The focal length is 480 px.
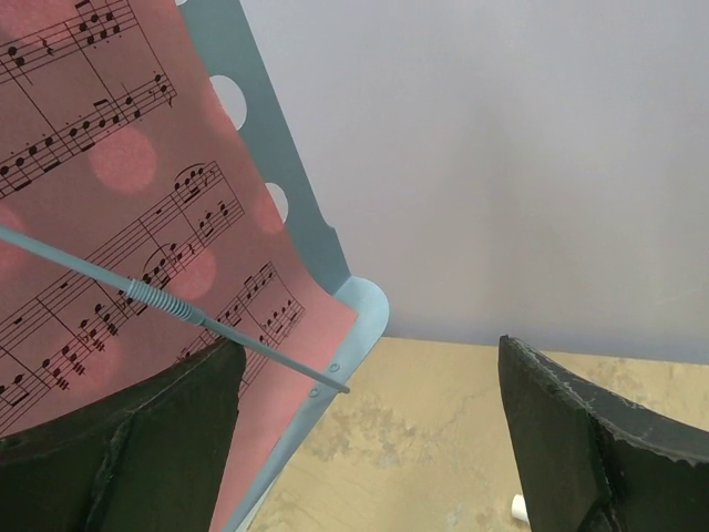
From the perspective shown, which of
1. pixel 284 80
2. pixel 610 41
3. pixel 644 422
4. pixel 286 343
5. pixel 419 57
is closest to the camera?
pixel 644 422

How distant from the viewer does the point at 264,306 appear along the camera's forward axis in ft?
0.66

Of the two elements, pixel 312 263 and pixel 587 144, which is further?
pixel 587 144

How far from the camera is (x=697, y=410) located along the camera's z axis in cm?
56.2

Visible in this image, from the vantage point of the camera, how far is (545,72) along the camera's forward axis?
0.51 m

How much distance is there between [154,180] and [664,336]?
2.329 ft

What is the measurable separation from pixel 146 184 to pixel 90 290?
0.04 meters

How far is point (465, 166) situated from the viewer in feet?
2.04

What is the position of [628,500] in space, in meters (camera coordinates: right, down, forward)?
(0.040, 0.034, 0.065)

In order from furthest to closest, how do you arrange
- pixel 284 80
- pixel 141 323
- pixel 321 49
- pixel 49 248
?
pixel 284 80
pixel 321 49
pixel 141 323
pixel 49 248

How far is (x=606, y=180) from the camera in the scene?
0.55 metres

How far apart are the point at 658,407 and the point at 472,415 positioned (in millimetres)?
244

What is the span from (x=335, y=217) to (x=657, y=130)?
46.6 cm

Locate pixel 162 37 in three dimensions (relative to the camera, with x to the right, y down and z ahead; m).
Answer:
(-0.062, -0.075, 0.161)

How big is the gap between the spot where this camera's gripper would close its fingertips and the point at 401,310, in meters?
0.70

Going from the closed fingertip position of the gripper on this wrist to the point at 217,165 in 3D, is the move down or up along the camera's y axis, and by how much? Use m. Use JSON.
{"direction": "up", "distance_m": 0.063}

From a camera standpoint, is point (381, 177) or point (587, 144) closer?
point (587, 144)

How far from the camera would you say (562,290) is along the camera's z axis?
671mm

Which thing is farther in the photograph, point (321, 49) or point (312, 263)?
point (321, 49)

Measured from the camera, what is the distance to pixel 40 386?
14.0 cm

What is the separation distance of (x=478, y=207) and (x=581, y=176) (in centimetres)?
14.1

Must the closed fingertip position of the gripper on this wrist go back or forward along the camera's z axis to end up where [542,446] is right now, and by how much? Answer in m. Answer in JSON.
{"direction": "back", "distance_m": 0.046}

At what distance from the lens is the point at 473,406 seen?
2.218ft

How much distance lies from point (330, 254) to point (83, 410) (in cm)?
14.9

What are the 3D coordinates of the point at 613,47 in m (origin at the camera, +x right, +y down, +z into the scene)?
(0.268, -0.227, 0.470)

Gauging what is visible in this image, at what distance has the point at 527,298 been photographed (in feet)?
2.31

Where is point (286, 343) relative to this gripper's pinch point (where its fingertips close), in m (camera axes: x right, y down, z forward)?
(-0.034, 0.007, 0.057)
